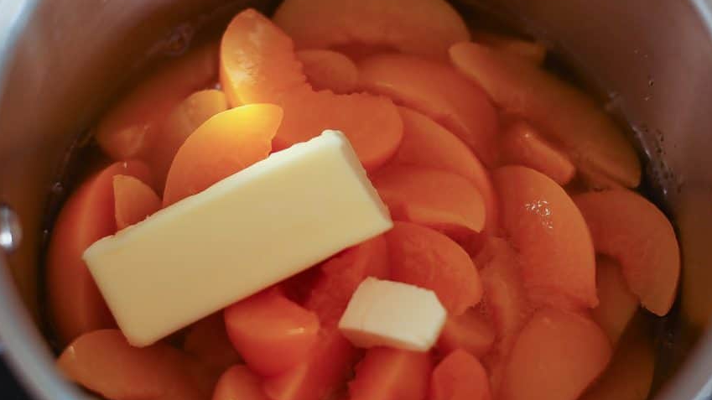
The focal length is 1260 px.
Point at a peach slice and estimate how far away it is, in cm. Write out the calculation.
Position in the image: (370, 15)
Endpoints: (278, 7), (465, 23)
Size in the image = sqrt((465 - 278)^2 + (23 - 7)^2) = 188 px
True size: about 6.9 cm
Distance = focal length * true size / size in the image = 1260 * 6.9 / 188 = 46.2 cm
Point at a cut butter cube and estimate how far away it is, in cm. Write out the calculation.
Position in the image: (237, 236)
Endpoints: (106, 298), (366, 177)
Size in the image = sqrt((366 - 106)^2 + (298 - 177)^2) = 287 px
True size: about 9.0 cm
Distance = focal length * true size / size in the image = 1260 * 9.0 / 287 = 39.5 cm
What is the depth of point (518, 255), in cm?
43.2
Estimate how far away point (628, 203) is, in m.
0.440
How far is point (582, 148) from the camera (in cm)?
45.8
